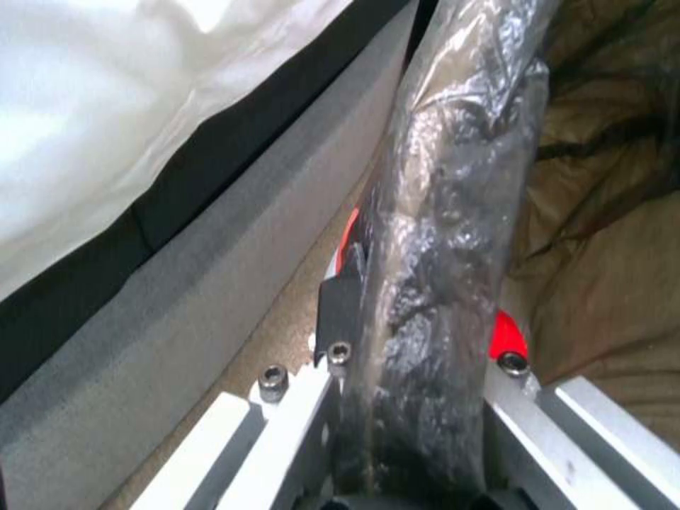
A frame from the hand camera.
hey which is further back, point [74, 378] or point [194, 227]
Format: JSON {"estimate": "point [194, 227]"}
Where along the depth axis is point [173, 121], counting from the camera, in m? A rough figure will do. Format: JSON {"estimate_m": 0.22}
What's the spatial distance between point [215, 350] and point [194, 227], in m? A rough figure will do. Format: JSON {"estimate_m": 0.13}
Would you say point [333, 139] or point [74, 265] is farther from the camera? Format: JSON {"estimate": "point [333, 139]"}
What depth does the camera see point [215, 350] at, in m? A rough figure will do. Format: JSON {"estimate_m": 0.43}
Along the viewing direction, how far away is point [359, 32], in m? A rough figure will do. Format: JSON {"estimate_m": 0.51}
